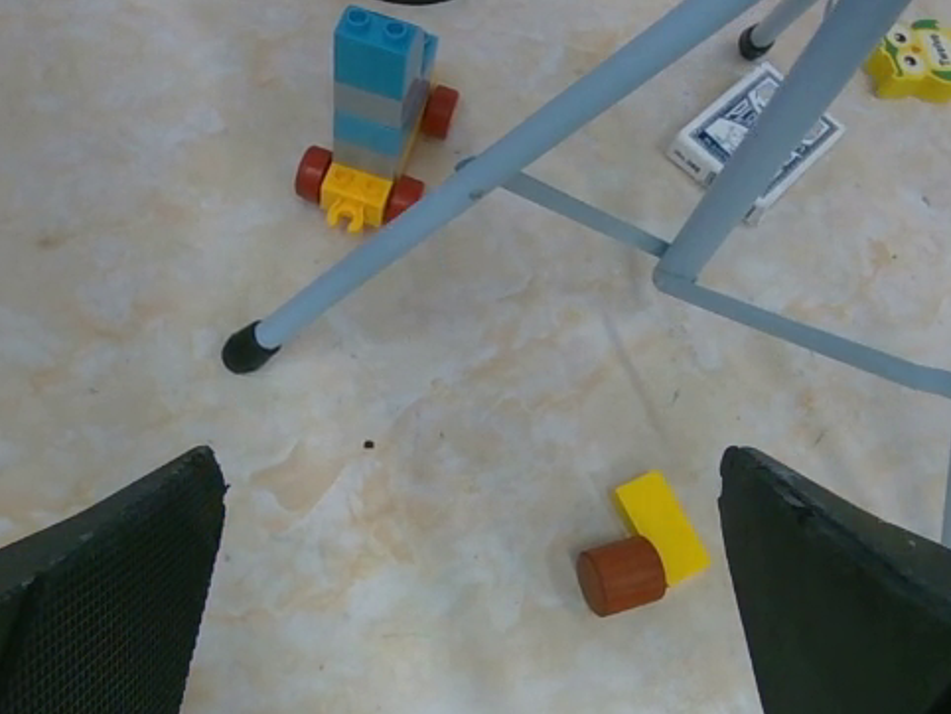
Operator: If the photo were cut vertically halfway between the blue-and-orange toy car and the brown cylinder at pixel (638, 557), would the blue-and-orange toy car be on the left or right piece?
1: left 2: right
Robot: 1
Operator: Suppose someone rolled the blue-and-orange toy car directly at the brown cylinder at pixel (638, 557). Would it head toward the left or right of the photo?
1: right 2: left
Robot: 1
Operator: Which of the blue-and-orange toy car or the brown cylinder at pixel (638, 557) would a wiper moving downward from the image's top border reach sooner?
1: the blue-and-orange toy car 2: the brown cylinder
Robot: 1
